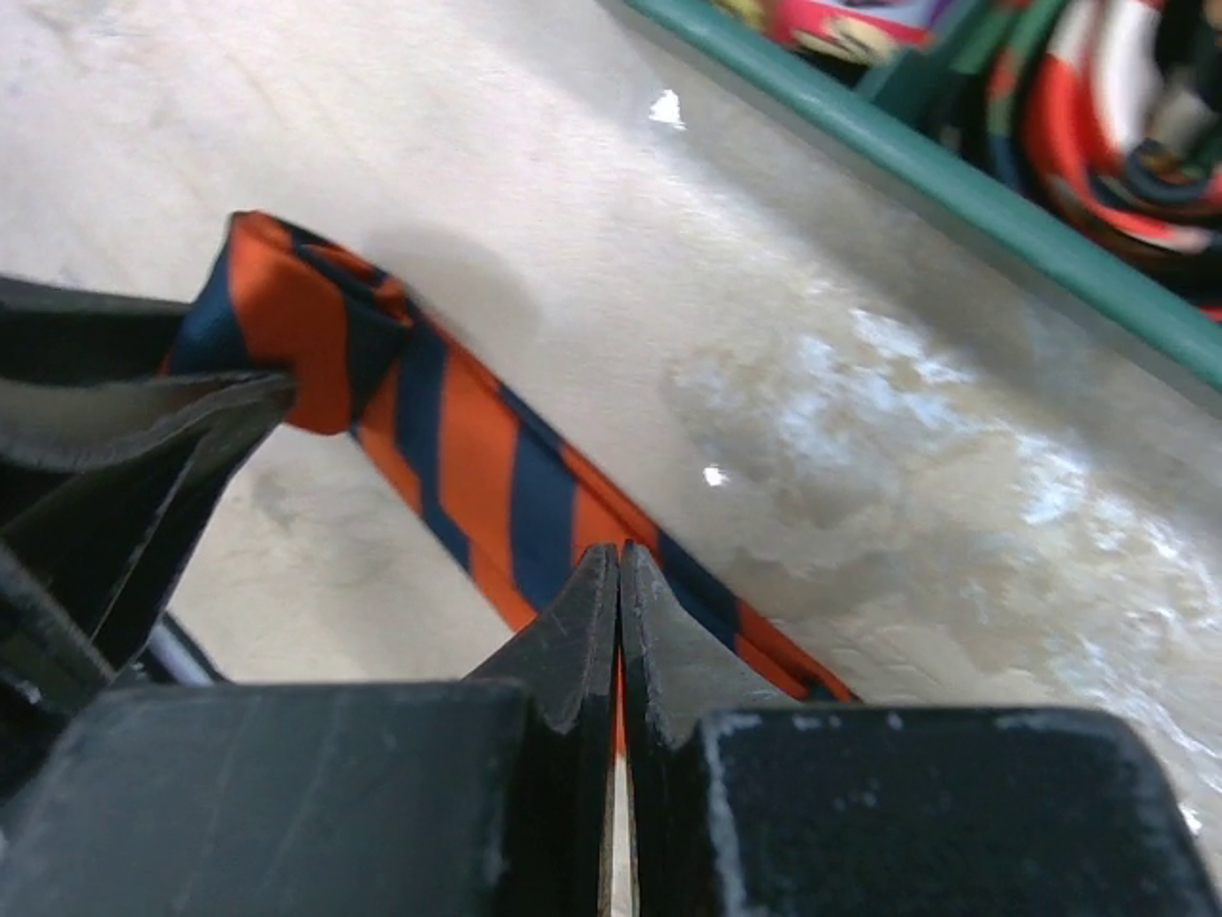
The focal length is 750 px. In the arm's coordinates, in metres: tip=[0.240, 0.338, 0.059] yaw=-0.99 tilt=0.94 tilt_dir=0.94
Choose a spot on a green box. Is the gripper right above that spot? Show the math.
Green box: pixel (1142, 319)
Spot straight below the gripper: (699, 537)
Error right in the image ≈ 0.082 m
Error up in the image ≈ 0.035 m
Image right, in the arm's axes = (cos(yaw), sin(yaw)) = (cos(-0.99), sin(-0.99)) = (0.549, -0.836)
Image up, in the arm's axes = (-sin(yaw), cos(yaw)) = (0.836, 0.549)
Move = error right × image right + error up × image up = 0.082 × (0.549, -0.836) + 0.035 × (0.836, 0.549) = (0.074, -0.049) m
New position = tip + move = (0.240, 0.338) + (0.074, -0.049) = (0.314, 0.289) m
Length of the move = √(0.074² + (-0.049)²) = 0.089 m
Lined up (within 0.02 m)? 0.089 ≥ 0.02, so no
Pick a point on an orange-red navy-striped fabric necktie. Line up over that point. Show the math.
Orange-red navy-striped fabric necktie: pixel (510, 497)
Spot straight below the gripper: (699, 537)
Error right in the image ≈ -0.050 m
Error up in the image ≈ 0.009 m
Image right, in the arm's axes = (cos(yaw), sin(yaw)) = (cos(-0.99), sin(-0.99)) = (0.549, -0.836)
Image up, in the arm's axes = (-sin(yaw), cos(yaw)) = (0.836, 0.549)
Move = error right × image right + error up × image up = -0.050 × (0.549, -0.836) + 0.009 × (0.836, 0.549) = (-0.020, 0.047) m
New position = tip + move = (0.240, 0.338) + (-0.020, 0.047) = (0.220, 0.385) m
Length of the move = √((-0.020)² + 0.047²) = 0.051 m
Lined up to begin with (within 0.02 m)? 0.051 ≥ 0.02, so no
